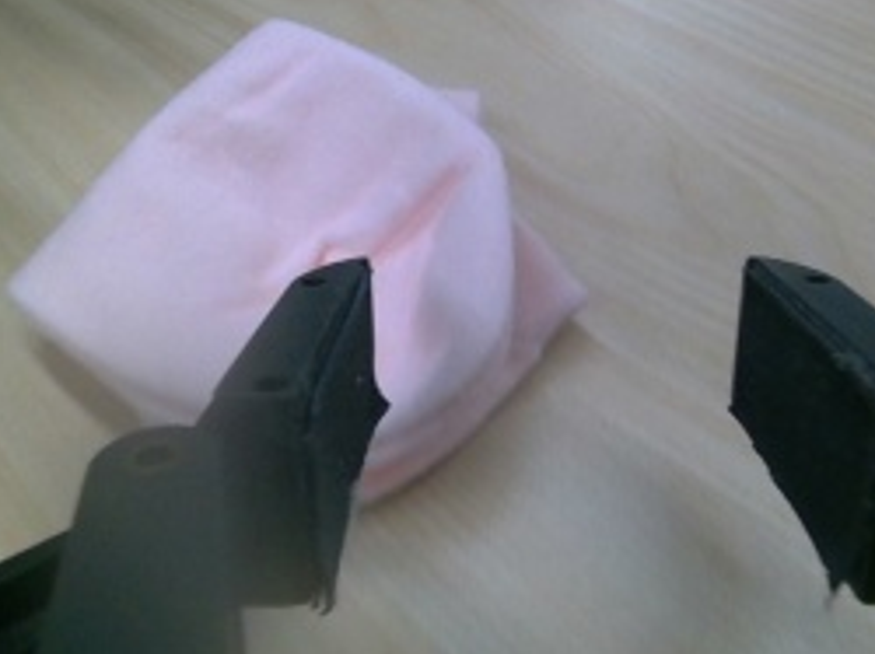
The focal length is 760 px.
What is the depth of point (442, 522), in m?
0.130
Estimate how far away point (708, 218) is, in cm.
16.5
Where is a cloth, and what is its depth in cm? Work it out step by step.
Location: (306, 166)
Edge pixels: (152, 122), (488, 414)
Span in the image = sqrt((488 - 152)^2 + (414 - 122)^2) = 445 px
Actual span ≈ 8.9 cm
Depth = focal length * actual span / span in the image = 760 * 8.9 / 445 = 15.2 cm
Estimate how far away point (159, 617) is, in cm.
5.0
